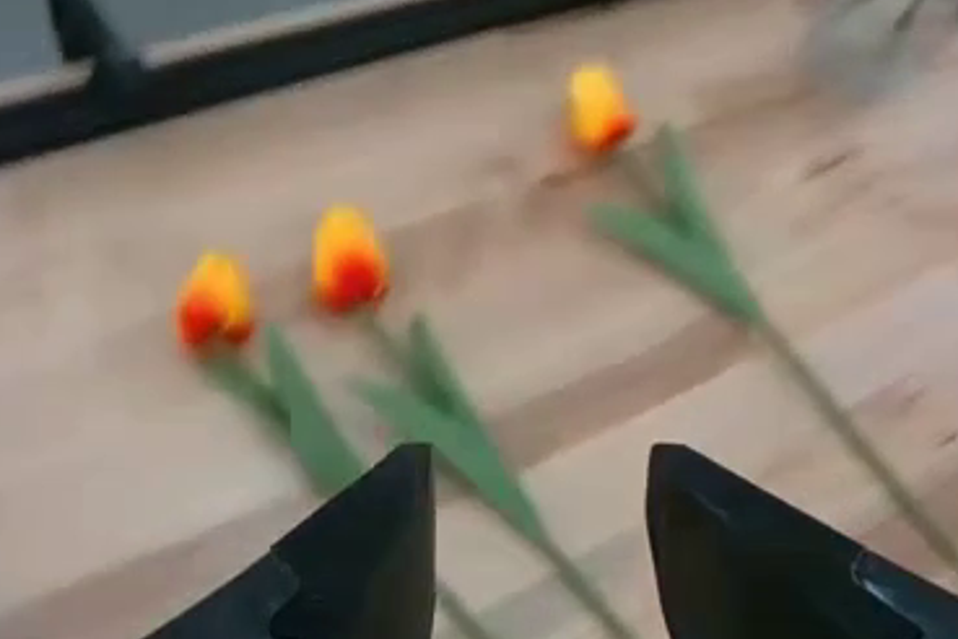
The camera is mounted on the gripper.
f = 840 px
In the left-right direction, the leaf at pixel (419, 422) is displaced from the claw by 3.1 centimetres left.
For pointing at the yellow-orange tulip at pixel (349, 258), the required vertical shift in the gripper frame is down.
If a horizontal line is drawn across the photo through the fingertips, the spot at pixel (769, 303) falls above it.
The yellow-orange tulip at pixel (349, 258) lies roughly 27.0 centimetres from the fingertips.
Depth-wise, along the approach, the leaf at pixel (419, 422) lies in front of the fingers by 23.5 centimetres.
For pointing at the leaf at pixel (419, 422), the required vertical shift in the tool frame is down.
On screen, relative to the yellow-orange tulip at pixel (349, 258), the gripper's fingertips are lower.
